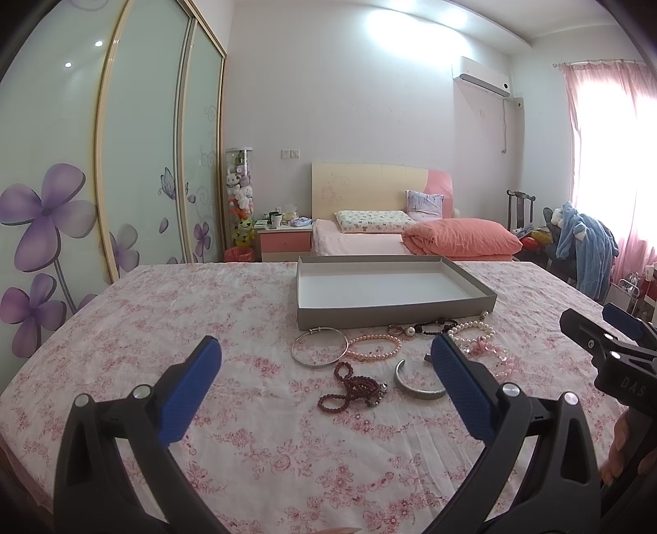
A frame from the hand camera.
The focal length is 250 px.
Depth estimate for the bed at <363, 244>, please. 1758 mm.
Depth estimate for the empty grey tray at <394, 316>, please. 338 mm.
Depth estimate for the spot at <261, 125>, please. 2070 mm.
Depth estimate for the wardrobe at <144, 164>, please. 970 mm.
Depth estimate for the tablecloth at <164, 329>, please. 311 mm.
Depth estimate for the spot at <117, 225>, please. 805 mm.
